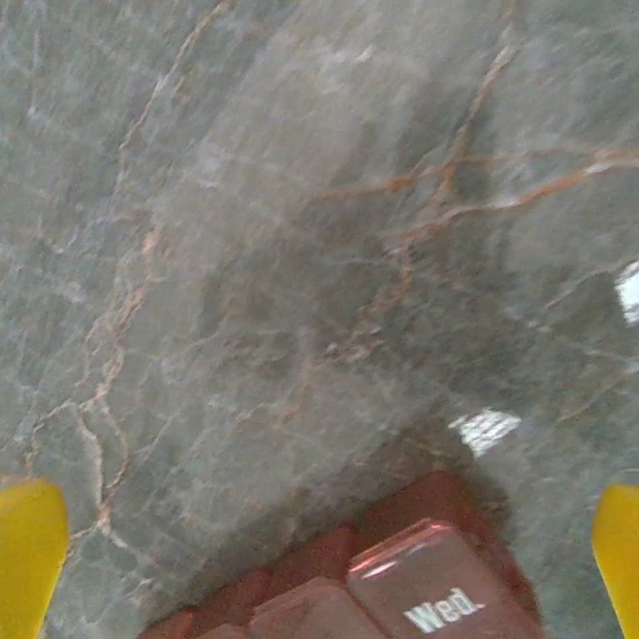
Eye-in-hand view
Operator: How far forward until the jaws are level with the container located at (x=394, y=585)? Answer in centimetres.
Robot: 0.7 cm
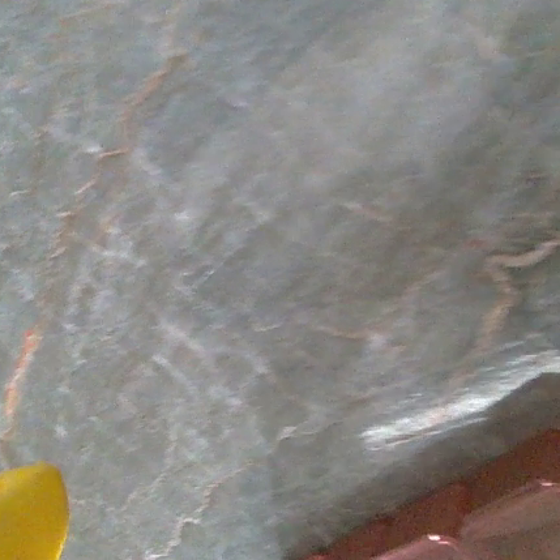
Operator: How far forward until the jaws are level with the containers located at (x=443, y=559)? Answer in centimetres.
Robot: 1.0 cm
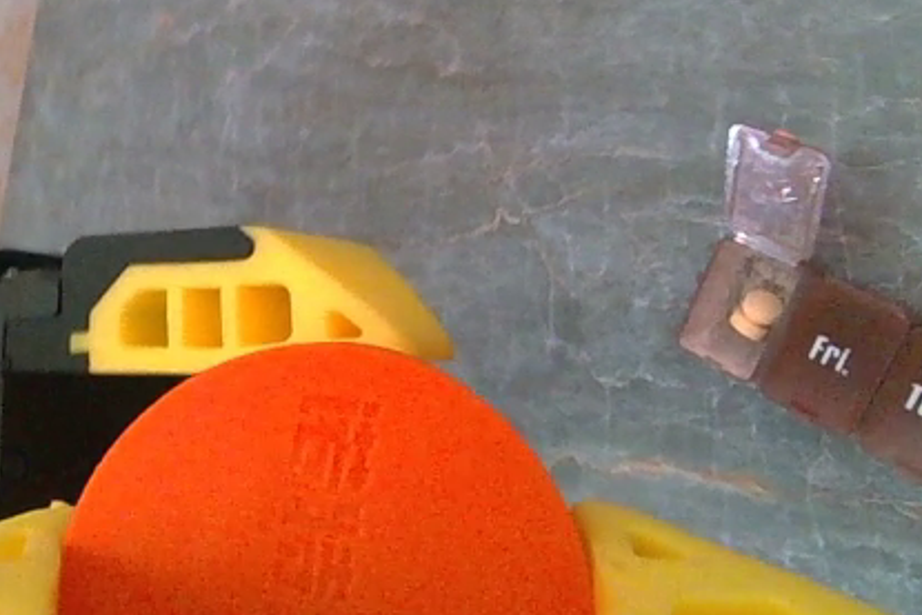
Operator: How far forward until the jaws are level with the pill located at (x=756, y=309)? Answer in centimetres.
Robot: 15.1 cm
